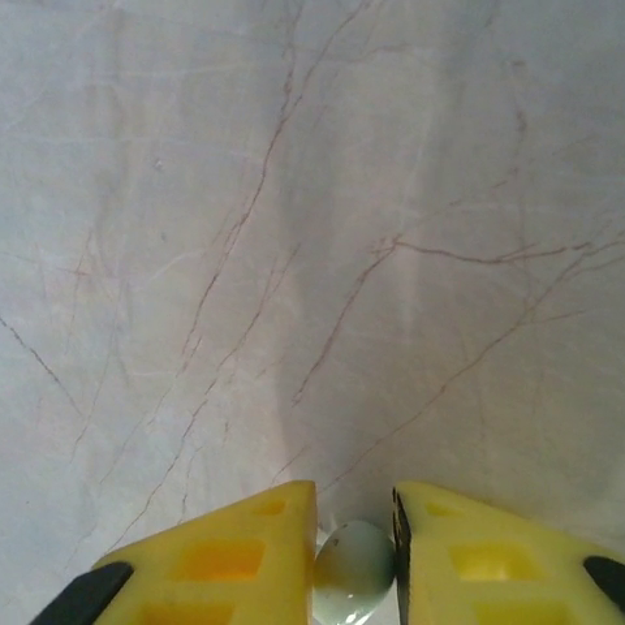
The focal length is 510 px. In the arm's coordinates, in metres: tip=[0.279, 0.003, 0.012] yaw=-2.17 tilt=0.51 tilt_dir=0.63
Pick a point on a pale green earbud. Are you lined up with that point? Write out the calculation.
Pale green earbud: pixel (354, 563)
Where the gripper would land: (367, 493)
Error right in the image ≈ 0.001 m
Error up in the image ≈ -0.007 m
Image right, in the arm's axes = (cos(yaw), sin(yaw)) = (cos(-2.17), sin(-2.17)) = (-0.564, -0.826)
Image up, in the arm's axes = (-sin(yaw), cos(yaw)) = (0.826, -0.564)
Move = error right × image right + error up × image up = 0.001 × (-0.564, -0.826) + (-0.007) × (0.826, -0.564) = (-0.006, 0.003) m
Goal = tip + move = (0.279, 0.003) + (-0.006, 0.003) = (0.273, 0.006) m
Length of the move = √((-0.006)² + 0.003²) = 0.007 m
Lined up (within 0.02 m)? 0.007 < 0.02, so yes
